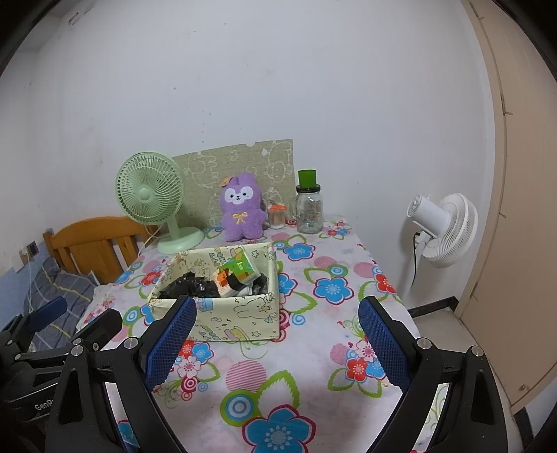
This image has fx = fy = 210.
(1) What distance separates the purple plush bunny from the camera? No need to be exact.
Solution: The depth is 63 centimetres.
(2) Give a pixel on a green lid, and its distance along the optical axis in cm.
Solution: (307, 179), 58 centimetres
(3) What's the straight distance from the white floor fan at (442, 230) over to pixel (353, 151)? No need to be exact.
Solution: Somewhere around 42 centimetres.
(4) Could you check which is nearer to the camera, pixel (357, 408) or pixel (278, 142)?
Solution: Pixel (357, 408) is closer.
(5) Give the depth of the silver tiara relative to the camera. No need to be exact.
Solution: I don't see the silver tiara anywhere in the frame.
(6) distance from camera to pixel (420, 85)? No need to be exact.
Solution: The depth is 53 centimetres.
